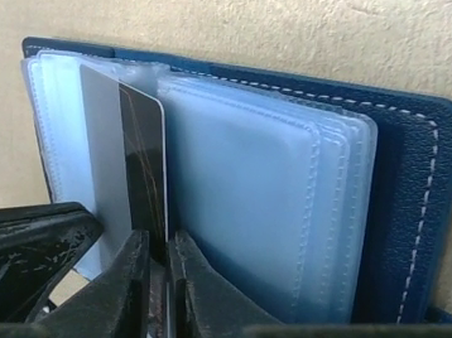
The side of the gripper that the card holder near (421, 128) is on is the right.
